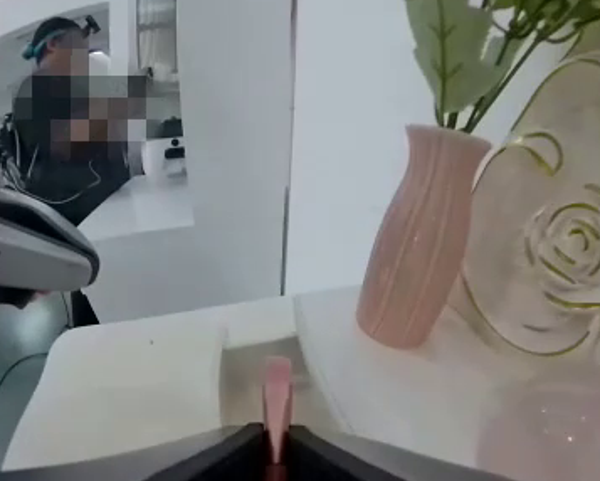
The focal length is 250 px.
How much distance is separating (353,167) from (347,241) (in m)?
0.119

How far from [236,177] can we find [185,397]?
0.530 metres

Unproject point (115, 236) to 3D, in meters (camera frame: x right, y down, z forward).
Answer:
(-0.460, -0.031, 0.554)

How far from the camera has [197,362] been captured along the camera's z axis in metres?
0.233

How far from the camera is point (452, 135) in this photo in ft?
0.368

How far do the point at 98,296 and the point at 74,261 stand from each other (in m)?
0.646

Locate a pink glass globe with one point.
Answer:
(565,443)

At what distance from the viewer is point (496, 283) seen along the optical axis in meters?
0.154

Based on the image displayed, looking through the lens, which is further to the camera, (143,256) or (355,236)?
(143,256)

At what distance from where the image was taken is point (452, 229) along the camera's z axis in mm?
127

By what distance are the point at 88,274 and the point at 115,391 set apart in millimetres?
146

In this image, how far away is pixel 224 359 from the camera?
6.50 inches

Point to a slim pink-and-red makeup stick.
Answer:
(273, 463)

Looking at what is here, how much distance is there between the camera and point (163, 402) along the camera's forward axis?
0.599 ft

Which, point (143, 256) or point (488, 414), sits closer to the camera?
point (488, 414)

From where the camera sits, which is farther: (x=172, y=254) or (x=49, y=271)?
(x=172, y=254)

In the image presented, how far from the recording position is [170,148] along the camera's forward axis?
1703mm

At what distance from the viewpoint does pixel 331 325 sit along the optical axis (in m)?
0.174

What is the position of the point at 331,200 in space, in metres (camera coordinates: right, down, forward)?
(0.058, -0.073, 0.475)
